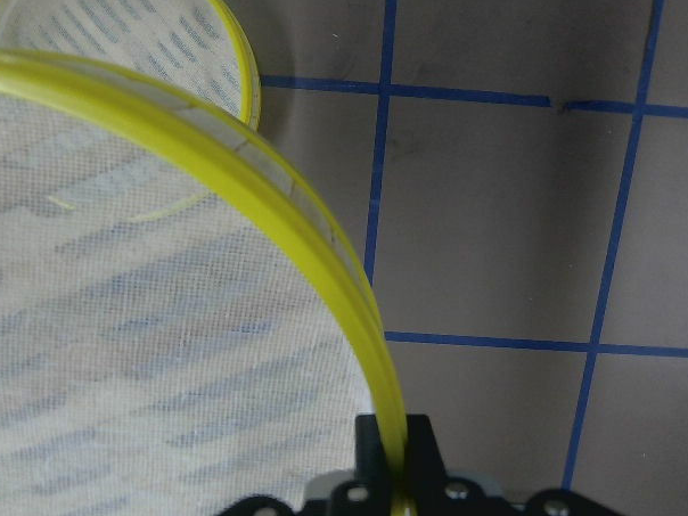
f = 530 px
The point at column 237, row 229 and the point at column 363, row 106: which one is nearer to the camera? The point at column 237, row 229
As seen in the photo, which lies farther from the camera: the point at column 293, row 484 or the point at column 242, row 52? The point at column 242, row 52
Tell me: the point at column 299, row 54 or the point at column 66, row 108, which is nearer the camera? The point at column 66, row 108
